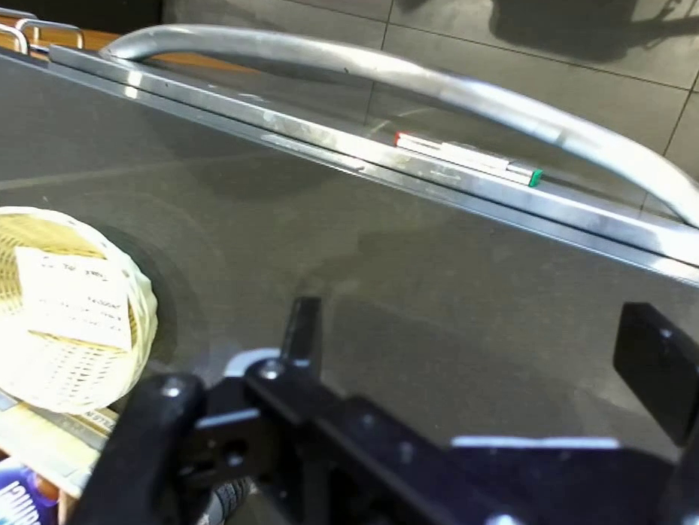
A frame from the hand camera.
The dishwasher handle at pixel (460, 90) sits 0.393 m from the camera.
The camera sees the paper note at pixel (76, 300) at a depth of 0.479 m.
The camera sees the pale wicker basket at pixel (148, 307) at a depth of 0.426 m.
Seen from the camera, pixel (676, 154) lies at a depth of 1.014 m.
